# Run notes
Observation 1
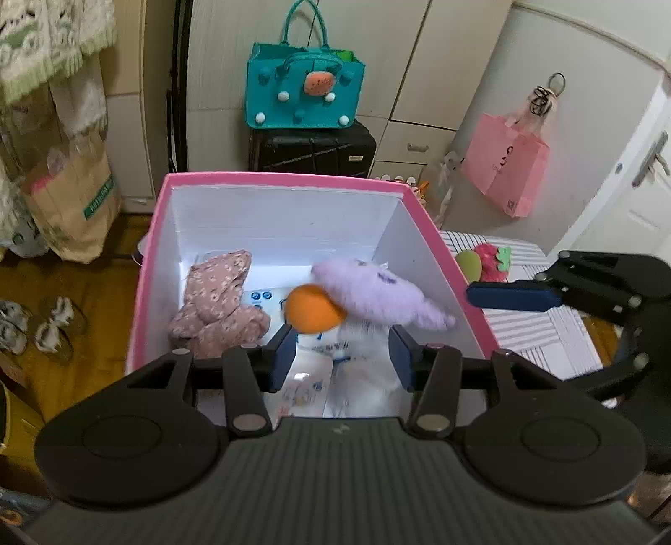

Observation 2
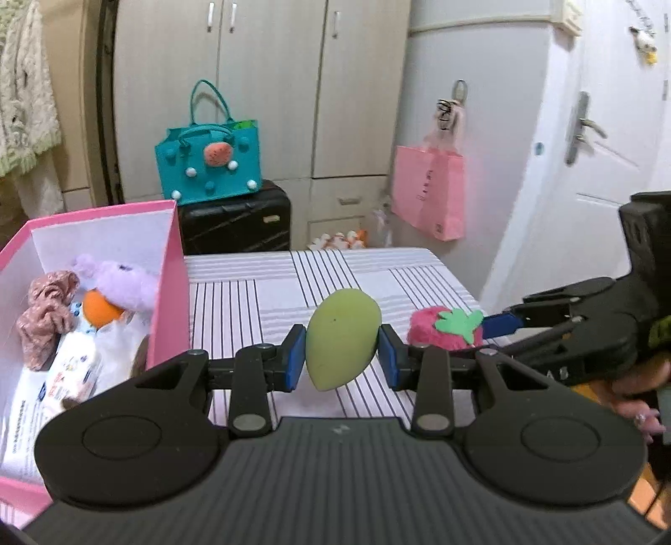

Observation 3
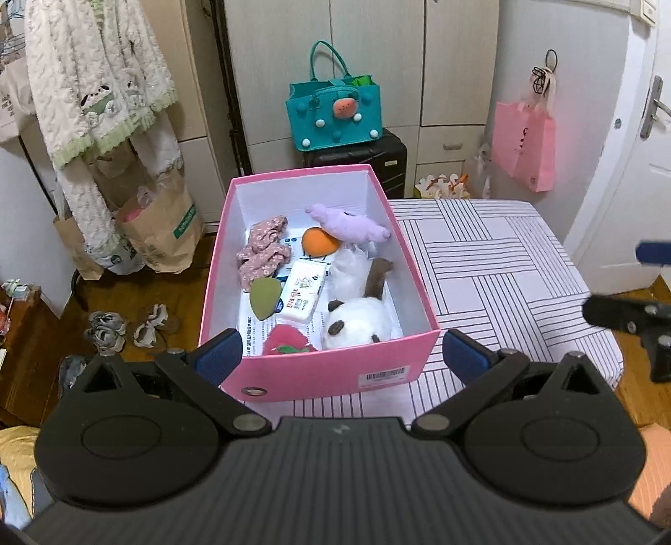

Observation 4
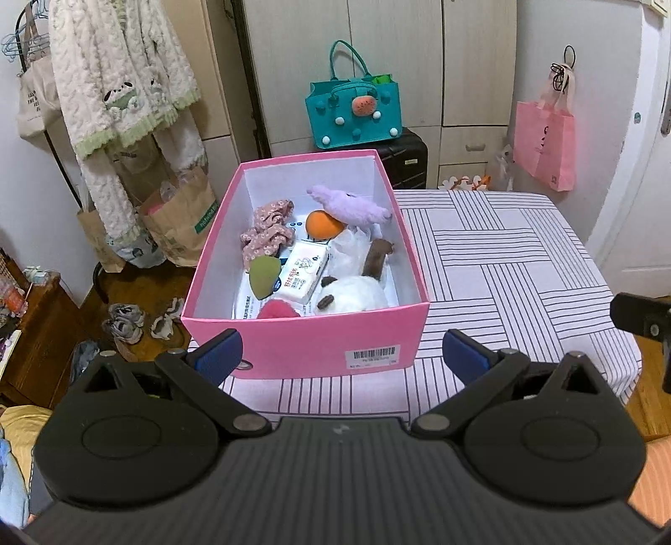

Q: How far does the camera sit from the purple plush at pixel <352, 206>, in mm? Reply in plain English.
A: Seen from the camera, the purple plush at pixel <352, 206> lies at a depth of 370 millimetres.
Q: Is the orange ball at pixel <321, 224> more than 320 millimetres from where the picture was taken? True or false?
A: True
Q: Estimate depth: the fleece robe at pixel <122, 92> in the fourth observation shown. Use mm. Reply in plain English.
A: The range from the camera to the fleece robe at pixel <122, 92> in the fourth observation shown is 631 millimetres.
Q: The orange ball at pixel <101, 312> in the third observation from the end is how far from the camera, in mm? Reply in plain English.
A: The camera's distance to the orange ball at pixel <101, 312> in the third observation from the end comes out to 217 millimetres.
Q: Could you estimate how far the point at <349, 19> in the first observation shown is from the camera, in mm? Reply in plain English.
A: The distance from the camera to the point at <349, 19> in the first observation shown is 700 millimetres.
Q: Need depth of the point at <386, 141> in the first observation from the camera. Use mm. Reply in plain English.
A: In camera coordinates, the point at <386, 141> in the first observation has a depth of 1103 millimetres.
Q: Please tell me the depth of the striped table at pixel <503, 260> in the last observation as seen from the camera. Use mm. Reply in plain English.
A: Along the camera's viewing axis, the striped table at pixel <503, 260> in the last observation is 395 millimetres out.
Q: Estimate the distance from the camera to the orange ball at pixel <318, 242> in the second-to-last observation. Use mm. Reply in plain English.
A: The distance from the camera to the orange ball at pixel <318, 242> in the second-to-last observation is 402 millimetres.
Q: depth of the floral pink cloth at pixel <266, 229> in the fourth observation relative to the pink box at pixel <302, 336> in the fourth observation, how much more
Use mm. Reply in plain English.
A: With the pink box at pixel <302, 336> in the fourth observation set to zero depth, the floral pink cloth at pixel <266, 229> in the fourth observation sits at 154 millimetres.
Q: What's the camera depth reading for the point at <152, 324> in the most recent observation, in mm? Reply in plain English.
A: Along the camera's viewing axis, the point at <152, 324> in the most recent observation is 1128 millimetres out.
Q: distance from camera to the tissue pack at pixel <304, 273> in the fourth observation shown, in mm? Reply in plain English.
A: Seen from the camera, the tissue pack at pixel <304, 273> in the fourth observation shown lies at a depth of 365 millimetres.
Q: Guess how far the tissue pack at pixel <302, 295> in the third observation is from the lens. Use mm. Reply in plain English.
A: The camera is separated from the tissue pack at pixel <302, 295> in the third observation by 366 millimetres.
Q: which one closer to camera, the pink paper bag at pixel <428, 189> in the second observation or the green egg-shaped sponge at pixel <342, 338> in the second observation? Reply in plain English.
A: Comparing the pink paper bag at pixel <428, 189> in the second observation with the green egg-shaped sponge at pixel <342, 338> in the second observation, the nearer to the camera is the green egg-shaped sponge.
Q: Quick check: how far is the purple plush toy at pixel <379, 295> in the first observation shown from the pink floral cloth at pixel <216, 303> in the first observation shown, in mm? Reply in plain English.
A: Measured point to point, the purple plush toy at pixel <379, 295> in the first observation shown and the pink floral cloth at pixel <216, 303> in the first observation shown are 108 millimetres apart.
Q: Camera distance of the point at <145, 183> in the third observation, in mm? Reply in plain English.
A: The point at <145, 183> in the third observation sits 1041 millimetres from the camera.
